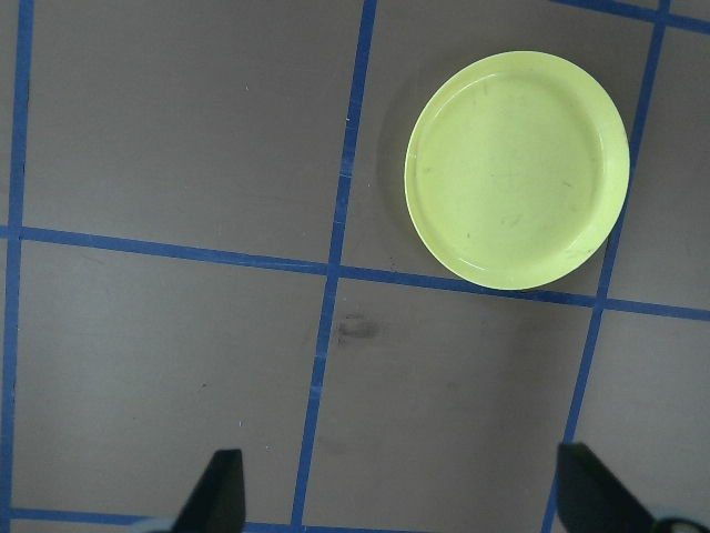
The width of the yellow plate seen at (516, 166) is 7 inches.
In camera coordinates, the yellow plate seen at (516, 166) has a depth of 16 inches.
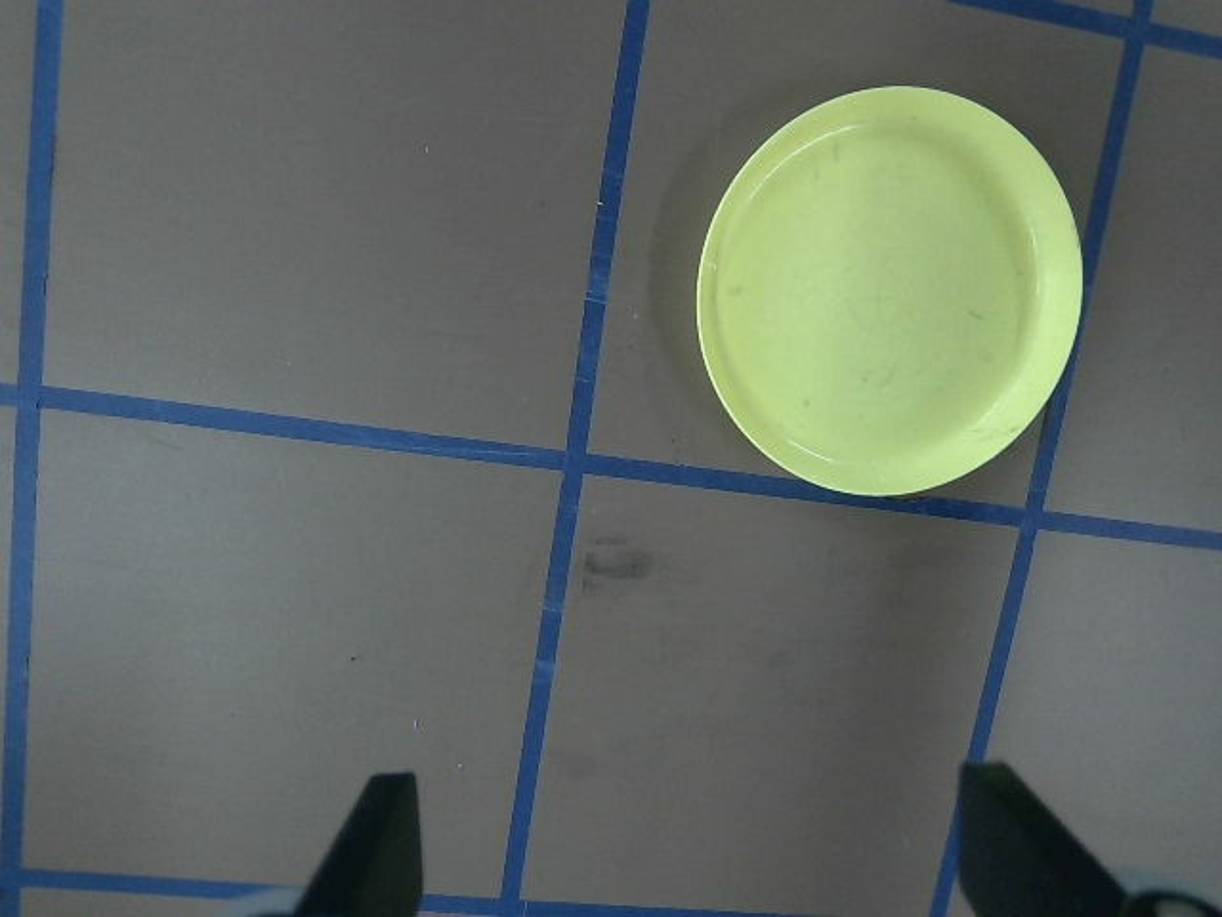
In camera coordinates, the yellow plate seen at (888, 291) has a depth of 17 inches.
